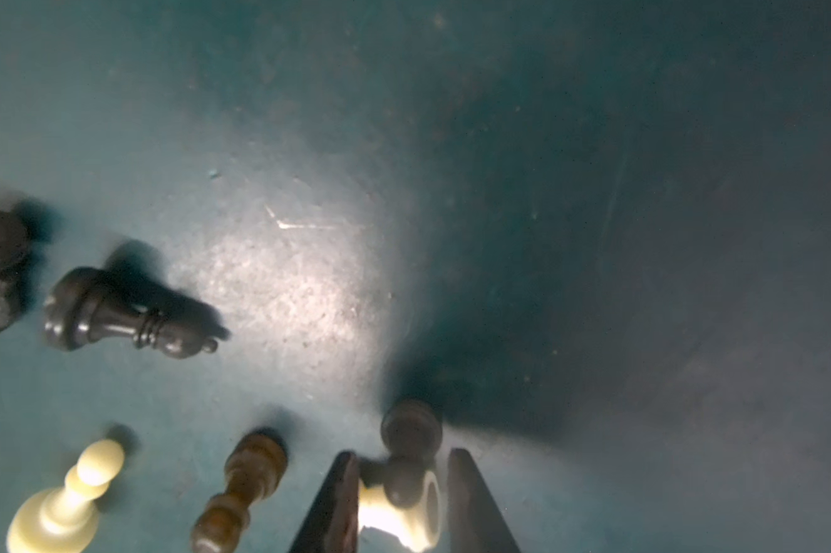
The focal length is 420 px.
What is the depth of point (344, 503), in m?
0.08
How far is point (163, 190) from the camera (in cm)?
11.0
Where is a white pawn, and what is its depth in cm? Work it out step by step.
Location: (54, 523)
Edge pixels: (53, 488), (94, 534)
Size in pixels = √((94 − 53)² + (534 − 488)²) = 62 px
True size ≈ 1.8 cm
Distance from the camera = focal length × true size / size in pixels = 420 × 1.8 / 62 = 12.2 cm
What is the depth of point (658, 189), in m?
0.09
